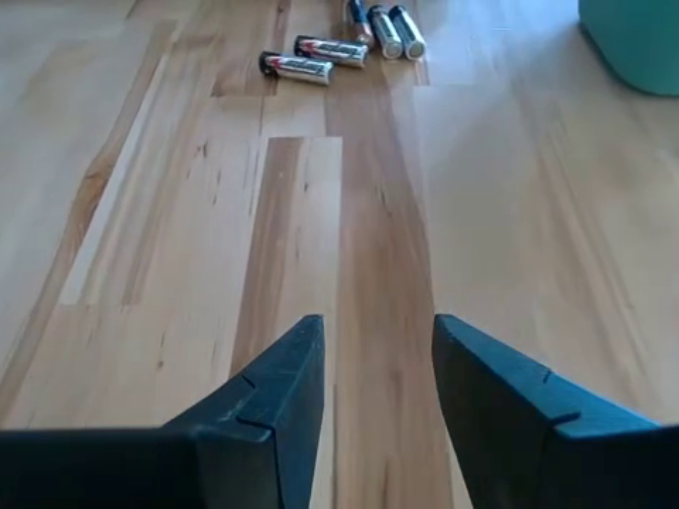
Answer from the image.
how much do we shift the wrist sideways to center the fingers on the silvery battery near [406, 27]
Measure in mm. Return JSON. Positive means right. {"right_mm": 34}
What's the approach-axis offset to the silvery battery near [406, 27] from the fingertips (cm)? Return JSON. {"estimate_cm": 25.2}
